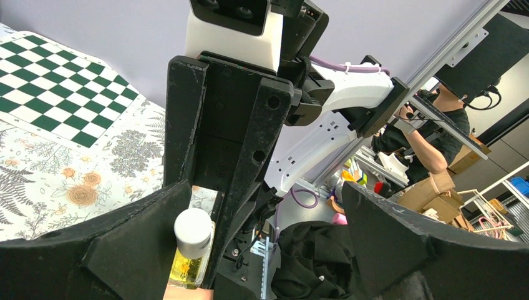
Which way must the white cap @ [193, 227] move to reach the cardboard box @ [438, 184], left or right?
Right.
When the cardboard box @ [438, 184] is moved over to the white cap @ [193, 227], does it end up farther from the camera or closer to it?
Closer.
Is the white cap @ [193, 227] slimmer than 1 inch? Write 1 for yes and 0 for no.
1
